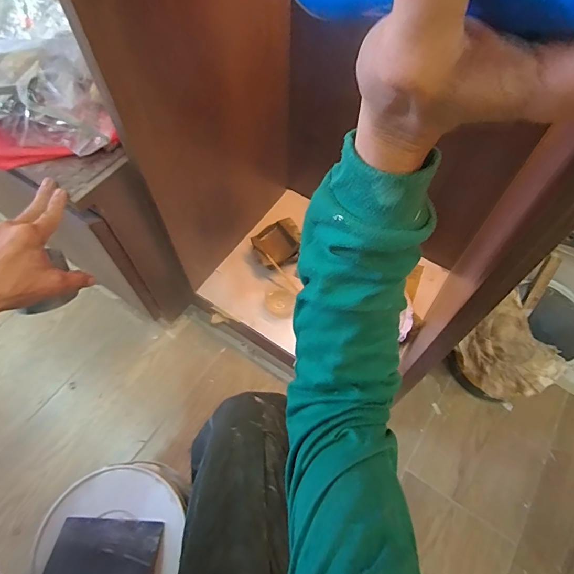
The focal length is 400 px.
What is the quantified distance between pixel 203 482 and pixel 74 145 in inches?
16.88

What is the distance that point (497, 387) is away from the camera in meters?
0.61

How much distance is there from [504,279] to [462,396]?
22.86 inches

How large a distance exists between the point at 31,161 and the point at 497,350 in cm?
69.6

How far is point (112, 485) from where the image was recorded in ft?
1.67

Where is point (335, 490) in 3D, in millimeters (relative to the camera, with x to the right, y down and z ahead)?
(31, 130, 256)

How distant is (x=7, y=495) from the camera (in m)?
0.70

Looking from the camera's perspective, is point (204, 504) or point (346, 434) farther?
point (204, 504)

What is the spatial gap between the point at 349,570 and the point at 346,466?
5.9 centimetres

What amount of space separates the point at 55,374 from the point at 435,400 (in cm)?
75.0

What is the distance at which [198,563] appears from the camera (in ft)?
1.30

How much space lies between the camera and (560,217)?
0.23 metres

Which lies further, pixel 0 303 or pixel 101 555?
pixel 101 555

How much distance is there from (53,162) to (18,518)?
59.1 centimetres

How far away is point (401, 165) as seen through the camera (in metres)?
0.20

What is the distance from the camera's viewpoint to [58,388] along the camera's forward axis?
79.2cm

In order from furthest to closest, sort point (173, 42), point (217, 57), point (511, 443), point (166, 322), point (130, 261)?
1. point (166, 322)
2. point (511, 443)
3. point (130, 261)
4. point (217, 57)
5. point (173, 42)

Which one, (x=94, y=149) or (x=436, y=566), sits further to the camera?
(x=436, y=566)

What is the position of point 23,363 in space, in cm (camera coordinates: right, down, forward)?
(-52.1, 15.2, 81.1)

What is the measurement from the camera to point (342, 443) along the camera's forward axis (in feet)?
0.92

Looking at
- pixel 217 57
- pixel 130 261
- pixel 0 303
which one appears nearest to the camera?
pixel 0 303

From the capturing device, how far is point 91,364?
821 millimetres

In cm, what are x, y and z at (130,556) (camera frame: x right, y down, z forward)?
(-17.5, 30.3, 45.6)
